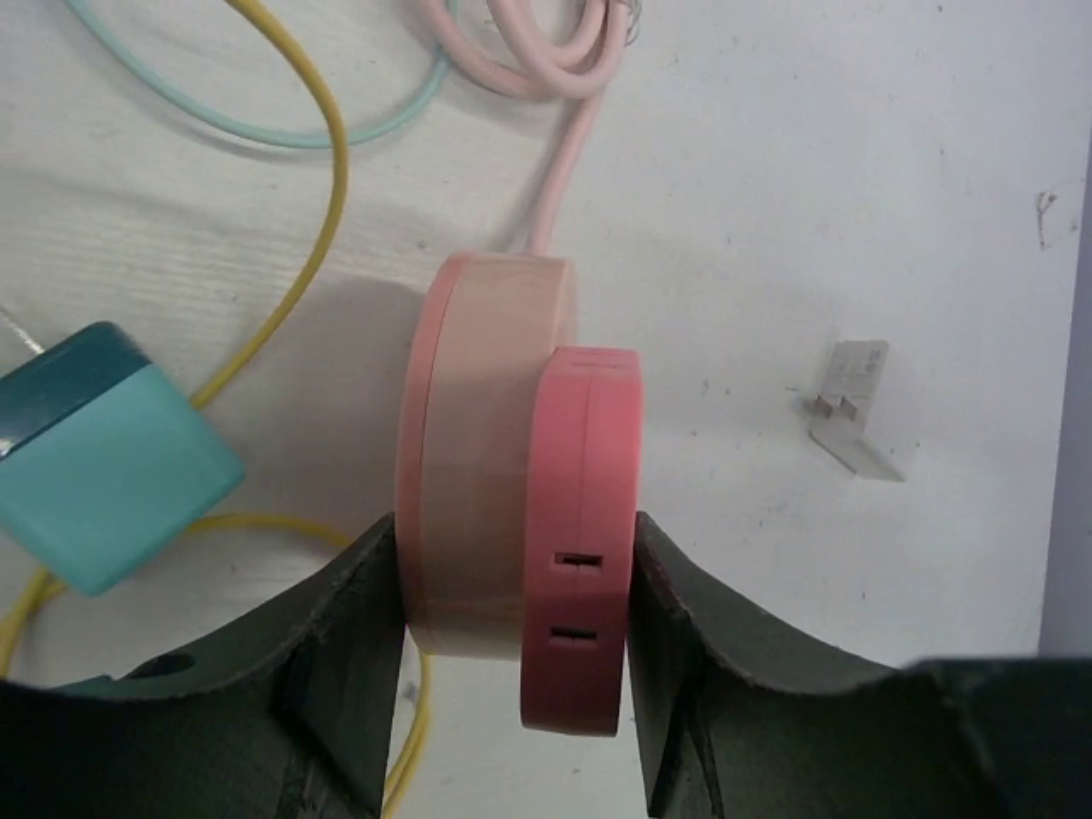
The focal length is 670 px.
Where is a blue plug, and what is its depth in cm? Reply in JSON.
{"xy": [111, 464], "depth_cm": 13.5}
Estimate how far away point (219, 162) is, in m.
0.17
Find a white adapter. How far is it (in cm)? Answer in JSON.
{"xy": [865, 401], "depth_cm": 32.0}
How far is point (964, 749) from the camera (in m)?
0.03
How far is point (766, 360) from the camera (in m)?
0.31
